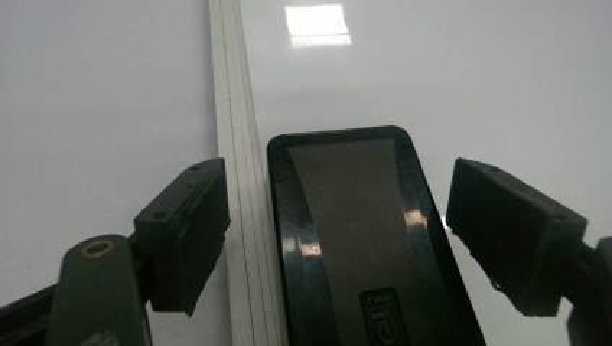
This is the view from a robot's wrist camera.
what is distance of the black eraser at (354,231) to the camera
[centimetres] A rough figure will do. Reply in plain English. In this image, the depth of the black eraser at (354,231) is roughly 9 cm.
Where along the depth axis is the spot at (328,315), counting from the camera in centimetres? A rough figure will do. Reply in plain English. Measured from the camera, the spot at (328,315) is 8 cm away.
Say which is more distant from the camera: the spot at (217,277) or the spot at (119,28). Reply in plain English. Out of the spot at (217,277) and the spot at (119,28), the one further from the camera is the spot at (119,28).
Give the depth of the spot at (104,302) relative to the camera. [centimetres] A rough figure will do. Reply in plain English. The distance from the camera to the spot at (104,302) comes out to 5 cm.
